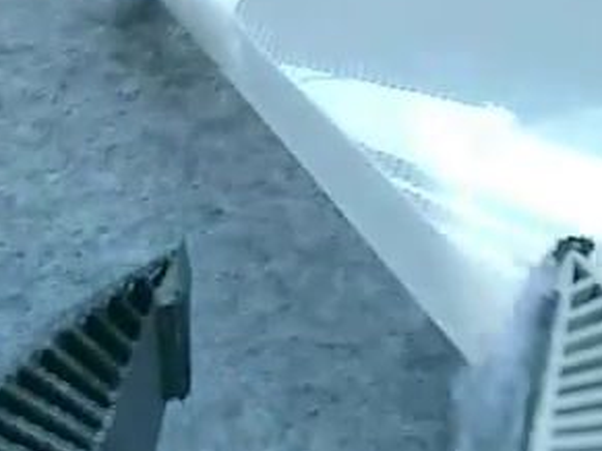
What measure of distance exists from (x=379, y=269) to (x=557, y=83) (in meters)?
0.062

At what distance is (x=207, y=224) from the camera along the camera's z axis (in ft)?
0.749

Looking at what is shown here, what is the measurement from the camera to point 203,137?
0.780 feet

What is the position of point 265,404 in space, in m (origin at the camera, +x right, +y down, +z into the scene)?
(-0.008, 0.039, 0.211)

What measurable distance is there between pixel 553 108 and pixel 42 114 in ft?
0.423

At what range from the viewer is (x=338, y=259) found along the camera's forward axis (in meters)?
0.223

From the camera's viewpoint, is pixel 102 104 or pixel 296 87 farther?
pixel 102 104

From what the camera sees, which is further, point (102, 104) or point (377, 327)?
point (102, 104)

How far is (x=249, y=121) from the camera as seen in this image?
0.239 meters

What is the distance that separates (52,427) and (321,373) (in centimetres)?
12.1

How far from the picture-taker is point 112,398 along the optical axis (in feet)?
0.333

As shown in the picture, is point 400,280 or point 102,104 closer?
point 400,280

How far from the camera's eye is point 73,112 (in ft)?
0.797

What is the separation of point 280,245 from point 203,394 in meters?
0.039

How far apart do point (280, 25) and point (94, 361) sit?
0.472ft

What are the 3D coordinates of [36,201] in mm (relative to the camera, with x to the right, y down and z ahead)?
(-67, -6, 233)

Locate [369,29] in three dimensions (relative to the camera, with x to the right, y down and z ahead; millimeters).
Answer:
(17, -49, 234)

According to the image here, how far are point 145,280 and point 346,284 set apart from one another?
102 mm

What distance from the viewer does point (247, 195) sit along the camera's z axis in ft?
0.756

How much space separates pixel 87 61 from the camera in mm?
249

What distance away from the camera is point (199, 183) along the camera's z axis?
23.2cm
